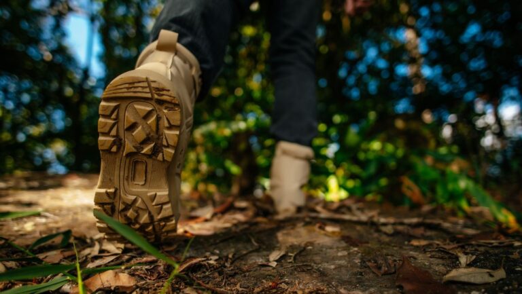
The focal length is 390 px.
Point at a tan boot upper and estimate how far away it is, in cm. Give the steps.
Pixel: (289, 176)
Edge pixels: (285, 214), (293, 143)
Apparent size = √((293 - 285)² + (214 - 143)²) = 71 px
True size ≈ 16.6 cm
Depth = focal length × true size / apparent size = 390 × 16.6 / 71 = 91.2 cm
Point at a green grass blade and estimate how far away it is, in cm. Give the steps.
Pixel: (134, 237)
Edge pixels: (94, 210), (177, 265)
Apparent size = √((177 - 94)² + (265 - 210)²) = 100 px
True size ≈ 11.5 cm
Depth = focal length × true size / apparent size = 390 × 11.5 / 100 = 44.9 cm
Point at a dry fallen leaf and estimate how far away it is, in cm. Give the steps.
Pixel: (475, 275)
Edge pixels: (444, 276), (505, 274)
Apparent size = √((505 - 444)² + (276 - 274)²) = 61 px
True size ≈ 7.6 cm
Depth = focal length × true size / apparent size = 390 × 7.6 / 61 = 48.6 cm
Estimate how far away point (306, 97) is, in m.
0.92
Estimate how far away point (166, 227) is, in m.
0.60
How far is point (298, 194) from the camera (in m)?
0.90
